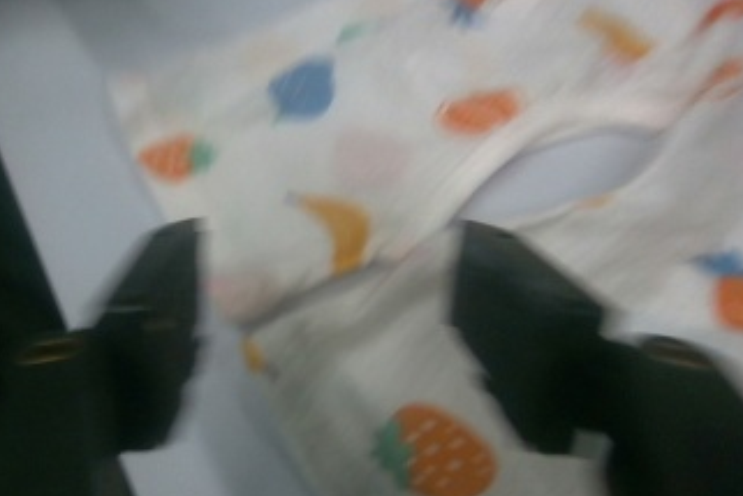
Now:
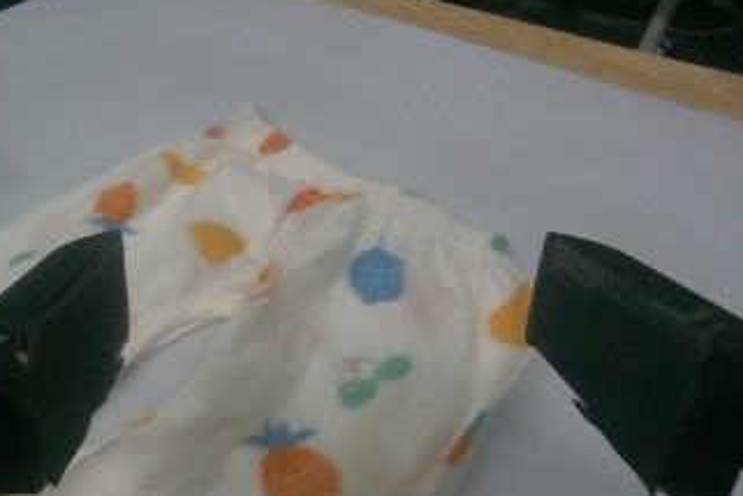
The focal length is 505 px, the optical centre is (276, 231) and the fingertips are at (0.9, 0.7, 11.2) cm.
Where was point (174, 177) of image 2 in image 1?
out of view
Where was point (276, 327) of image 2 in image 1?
[731, 137]
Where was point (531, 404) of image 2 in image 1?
out of view
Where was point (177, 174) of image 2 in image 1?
out of view
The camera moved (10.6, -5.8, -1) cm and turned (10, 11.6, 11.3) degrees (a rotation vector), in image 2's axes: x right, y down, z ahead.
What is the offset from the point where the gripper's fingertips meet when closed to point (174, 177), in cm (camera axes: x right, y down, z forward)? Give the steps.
Same point in image 1: out of view, so can't triangulate
Estimated depth ~ 28.8 cm
Right of the camera = (x - centre x) * depth / focal length = (174 - 276) * 28.8 / 505 = -5.8 cm
Down from the camera = (y - centre y) * depth / focal length = (177 - 231) * 28.8 / 505 = -3.1 cm
From the fingertips = (right, down, depth) - fingertips = (-5.8, -3.1, 28.8) - (0.9, 0.7, 11.2) = (-6.7, -3.8, 17.6) cm
Would closing now pinch that exact spot? no
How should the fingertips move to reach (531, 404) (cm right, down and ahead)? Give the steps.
Same point in image 1: out of view, so can't triangulate
Estimated depth ~ 19.2 cm
Right of the camera = (x - centre x) * depth / focal length = (531 - 276) * 19.2 / 505 = 9.7 cm
Down from the camera = (y - centre y) * depth / focal length = (404 - 231) * 19.2 / 505 = 6.6 cm
From the fingertips = (right, down, depth) - fingertips = (9.7, 6.6, 19.2) - (0.9, 0.7, 11.2) = (8.8, 5.9, 8.0) cm
Would closing now pinch that exact spot? no
